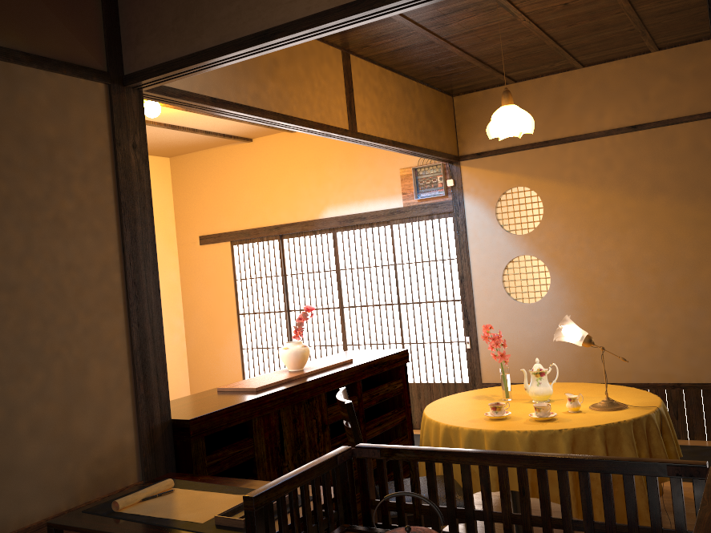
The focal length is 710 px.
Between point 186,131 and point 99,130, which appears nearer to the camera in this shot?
point 99,130

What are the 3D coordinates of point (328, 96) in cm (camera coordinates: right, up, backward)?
(-18, 109, -455)

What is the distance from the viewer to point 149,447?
3022mm

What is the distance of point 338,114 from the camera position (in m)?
4.65

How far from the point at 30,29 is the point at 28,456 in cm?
161

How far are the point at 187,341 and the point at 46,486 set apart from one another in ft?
18.5

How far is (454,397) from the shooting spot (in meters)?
4.52

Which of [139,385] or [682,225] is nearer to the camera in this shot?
[139,385]

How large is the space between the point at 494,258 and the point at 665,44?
217cm

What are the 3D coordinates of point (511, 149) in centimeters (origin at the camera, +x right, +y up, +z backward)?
(135, 102, -618)

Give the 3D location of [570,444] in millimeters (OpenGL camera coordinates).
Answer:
(1027, -851, -3439)

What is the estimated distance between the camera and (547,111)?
601 centimetres

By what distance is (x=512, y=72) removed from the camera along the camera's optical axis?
5826 mm

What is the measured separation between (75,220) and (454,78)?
151 inches

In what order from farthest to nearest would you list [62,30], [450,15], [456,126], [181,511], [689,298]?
[456,126] → [689,298] → [450,15] → [62,30] → [181,511]

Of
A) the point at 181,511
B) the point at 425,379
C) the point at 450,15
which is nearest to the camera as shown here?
the point at 181,511

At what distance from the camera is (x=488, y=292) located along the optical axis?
6344mm

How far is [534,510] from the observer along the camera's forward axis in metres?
4.35

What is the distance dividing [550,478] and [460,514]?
4.31 ft

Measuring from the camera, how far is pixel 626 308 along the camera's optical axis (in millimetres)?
5773

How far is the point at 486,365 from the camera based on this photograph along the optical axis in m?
6.39

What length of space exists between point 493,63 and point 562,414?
292 cm

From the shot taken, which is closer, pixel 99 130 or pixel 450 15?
pixel 99 130
